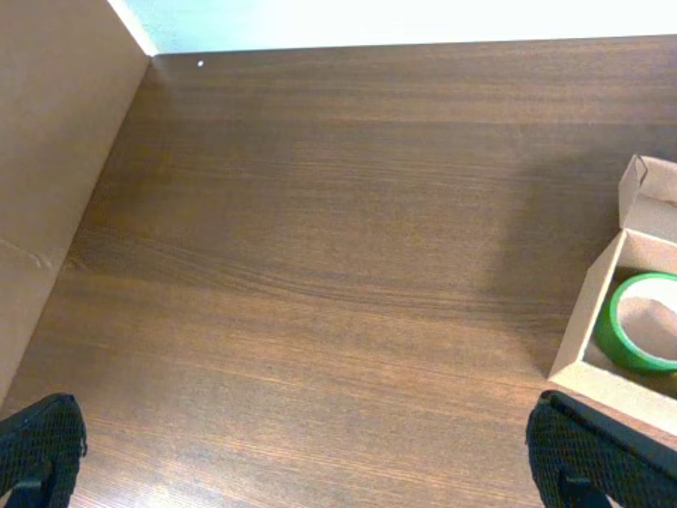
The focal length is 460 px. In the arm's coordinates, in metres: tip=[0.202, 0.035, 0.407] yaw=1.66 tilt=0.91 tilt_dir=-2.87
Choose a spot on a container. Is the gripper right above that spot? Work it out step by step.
Container: at (588, 325)
Where the gripper would land: (405, 459)
Error right in the picture ≈ 0.170 m
Error up in the picture ≈ 0.105 m
Picture right, in the arm's axes = (cos(yaw), sin(yaw)) = (cos(1.66), sin(1.66)) = (-0.089, 0.996)
Picture up, in the arm's axes = (-sin(yaw), cos(yaw)) = (-0.996, -0.089)
Move = error right × picture right + error up × picture up = 0.170 × (-0.089, 0.996) + 0.105 × (-0.996, -0.089) = (-0.120, 0.160) m
Target = tip + move = (0.202, 0.035) + (-0.120, 0.160) = (0.082, 0.195) m
Distance to move = √((-0.120)² + 0.160²) = 0.200 m
Lined up (within 0.02 m)? 0.200 ≥ 0.02, so no
